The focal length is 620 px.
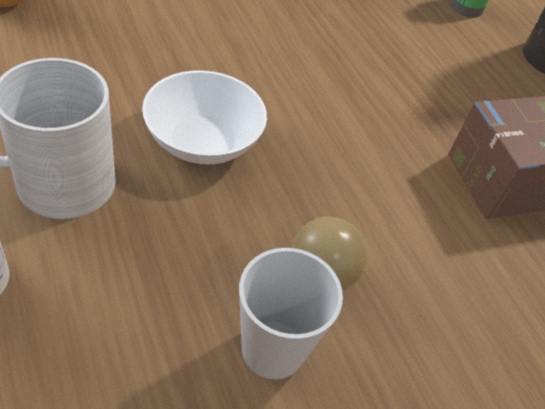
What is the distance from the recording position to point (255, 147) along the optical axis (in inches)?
25.93

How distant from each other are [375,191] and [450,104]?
189 mm

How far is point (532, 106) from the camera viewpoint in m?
0.641

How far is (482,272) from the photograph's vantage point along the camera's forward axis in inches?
23.45

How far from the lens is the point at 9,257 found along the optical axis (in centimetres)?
53.6

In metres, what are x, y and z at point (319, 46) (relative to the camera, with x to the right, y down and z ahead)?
(0.060, -0.200, 0.788)

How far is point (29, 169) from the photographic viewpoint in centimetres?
52.1

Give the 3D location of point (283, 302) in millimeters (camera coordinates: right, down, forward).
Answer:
(9, 80, 509)

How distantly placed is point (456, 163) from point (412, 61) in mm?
182

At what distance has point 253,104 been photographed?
0.653 m

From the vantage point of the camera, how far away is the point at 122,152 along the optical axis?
0.629 meters

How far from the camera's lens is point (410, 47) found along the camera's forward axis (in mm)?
816

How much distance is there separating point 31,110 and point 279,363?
31.4cm

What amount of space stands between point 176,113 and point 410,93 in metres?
0.288

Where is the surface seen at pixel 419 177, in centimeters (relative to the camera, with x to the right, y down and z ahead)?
(15.8, -2.9, 66.5)

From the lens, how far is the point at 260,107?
642mm
